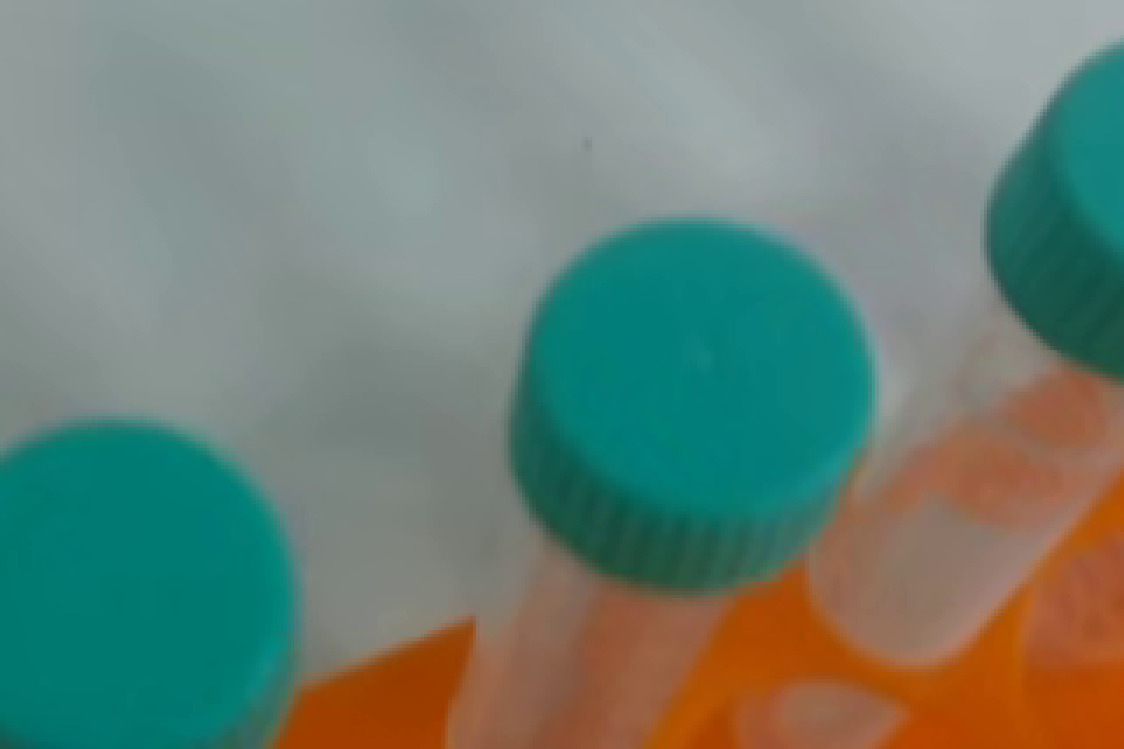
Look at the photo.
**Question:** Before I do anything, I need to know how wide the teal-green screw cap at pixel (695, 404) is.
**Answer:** roughly 2.3 cm

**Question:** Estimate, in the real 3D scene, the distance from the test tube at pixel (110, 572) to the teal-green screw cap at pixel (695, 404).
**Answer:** Estimated: 4.0 cm.

